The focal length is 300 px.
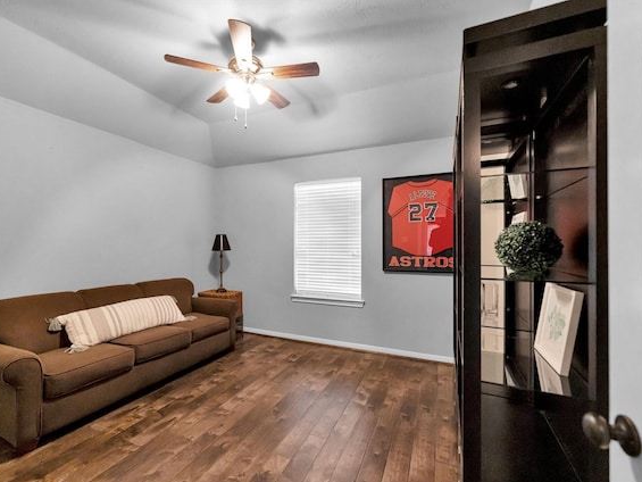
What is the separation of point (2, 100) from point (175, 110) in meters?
1.45

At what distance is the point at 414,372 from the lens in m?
3.22

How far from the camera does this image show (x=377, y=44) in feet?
7.83

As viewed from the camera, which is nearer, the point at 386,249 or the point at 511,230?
the point at 511,230

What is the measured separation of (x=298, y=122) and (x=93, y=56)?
199 cm

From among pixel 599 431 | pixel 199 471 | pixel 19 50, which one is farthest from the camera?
pixel 19 50

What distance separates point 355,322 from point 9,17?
4.08 meters

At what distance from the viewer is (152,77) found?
2801 mm

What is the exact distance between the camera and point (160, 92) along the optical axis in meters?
3.09

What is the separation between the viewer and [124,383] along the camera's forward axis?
7.94 feet

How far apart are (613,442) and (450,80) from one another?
9.70 feet

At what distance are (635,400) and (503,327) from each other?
1017 mm

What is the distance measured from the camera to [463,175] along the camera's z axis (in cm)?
122

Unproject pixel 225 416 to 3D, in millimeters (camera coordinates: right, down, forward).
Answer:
(-742, 1358, 2325)

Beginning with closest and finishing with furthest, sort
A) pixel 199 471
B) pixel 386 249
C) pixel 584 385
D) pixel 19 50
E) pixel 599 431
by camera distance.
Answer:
pixel 599 431, pixel 584 385, pixel 199 471, pixel 19 50, pixel 386 249

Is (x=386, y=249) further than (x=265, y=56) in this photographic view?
Yes

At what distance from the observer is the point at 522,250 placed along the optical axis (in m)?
1.19

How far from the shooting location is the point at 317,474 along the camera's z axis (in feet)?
5.80

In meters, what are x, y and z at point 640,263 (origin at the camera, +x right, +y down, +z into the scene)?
(0.57, 0.04, 0.57)

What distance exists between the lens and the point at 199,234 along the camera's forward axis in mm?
4478

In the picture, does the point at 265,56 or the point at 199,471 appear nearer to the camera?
the point at 199,471

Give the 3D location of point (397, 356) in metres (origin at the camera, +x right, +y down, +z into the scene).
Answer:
(0.90, 1.37, 3.64)

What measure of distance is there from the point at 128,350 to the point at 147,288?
3.77 ft
